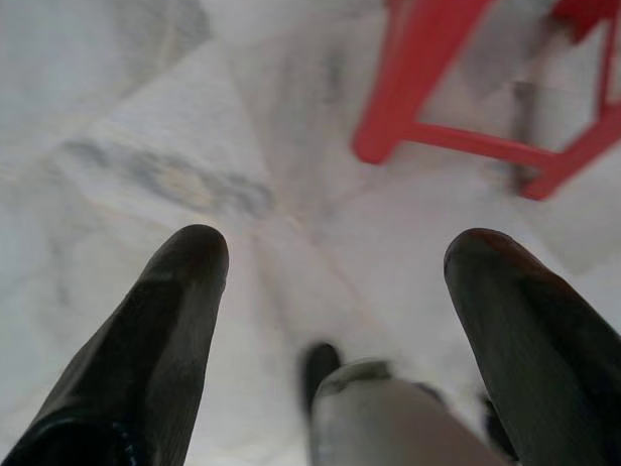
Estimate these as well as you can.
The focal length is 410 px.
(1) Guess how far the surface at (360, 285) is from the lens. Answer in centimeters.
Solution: 65.6 cm
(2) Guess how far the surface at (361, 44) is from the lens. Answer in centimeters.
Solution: 79.4 cm
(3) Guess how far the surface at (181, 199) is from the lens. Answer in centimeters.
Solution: 68.8 cm
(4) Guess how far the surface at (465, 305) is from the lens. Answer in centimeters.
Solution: 9.3 cm
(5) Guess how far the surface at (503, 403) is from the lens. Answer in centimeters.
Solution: 7.7 cm
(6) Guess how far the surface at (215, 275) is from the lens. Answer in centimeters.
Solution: 9.3 cm
